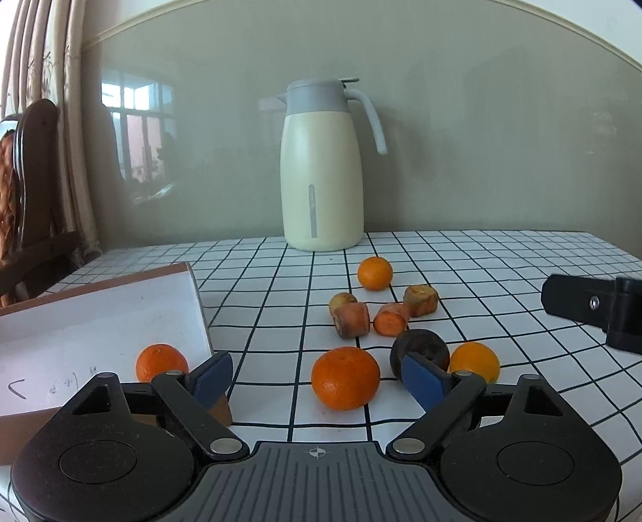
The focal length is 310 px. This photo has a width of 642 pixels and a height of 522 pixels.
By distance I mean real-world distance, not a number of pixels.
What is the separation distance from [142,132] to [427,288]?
633 mm

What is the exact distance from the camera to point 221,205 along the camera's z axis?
59.9 cm

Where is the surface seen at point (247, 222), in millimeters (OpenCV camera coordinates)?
(-147, -77, 608)

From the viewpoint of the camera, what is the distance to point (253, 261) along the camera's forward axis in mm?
458

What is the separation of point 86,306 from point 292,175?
0.335 m

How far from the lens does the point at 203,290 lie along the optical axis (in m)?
0.369

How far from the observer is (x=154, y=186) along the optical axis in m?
0.588

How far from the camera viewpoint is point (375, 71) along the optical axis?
20.01 inches

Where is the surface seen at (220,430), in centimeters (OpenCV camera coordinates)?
(-2.4, 4.0, 6.4)

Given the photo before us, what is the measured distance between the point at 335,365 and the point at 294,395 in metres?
0.044

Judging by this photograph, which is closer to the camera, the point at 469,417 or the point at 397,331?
the point at 469,417

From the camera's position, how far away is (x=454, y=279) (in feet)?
1.175

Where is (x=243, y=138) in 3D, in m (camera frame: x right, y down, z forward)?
(-0.149, -0.238, 0.558)

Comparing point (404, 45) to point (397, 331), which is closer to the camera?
point (397, 331)

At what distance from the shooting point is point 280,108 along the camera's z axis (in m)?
0.538

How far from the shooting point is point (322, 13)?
1.544 ft

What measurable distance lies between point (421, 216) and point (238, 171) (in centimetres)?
36.9

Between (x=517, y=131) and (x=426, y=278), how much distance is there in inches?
17.62

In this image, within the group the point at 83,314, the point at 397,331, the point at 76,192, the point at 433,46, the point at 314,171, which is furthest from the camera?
the point at 76,192

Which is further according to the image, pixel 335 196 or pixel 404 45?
pixel 404 45

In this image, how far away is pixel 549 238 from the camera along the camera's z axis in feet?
1.660

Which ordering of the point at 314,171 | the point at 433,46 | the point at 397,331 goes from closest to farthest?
1. the point at 397,331
2. the point at 314,171
3. the point at 433,46

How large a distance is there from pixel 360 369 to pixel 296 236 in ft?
1.078
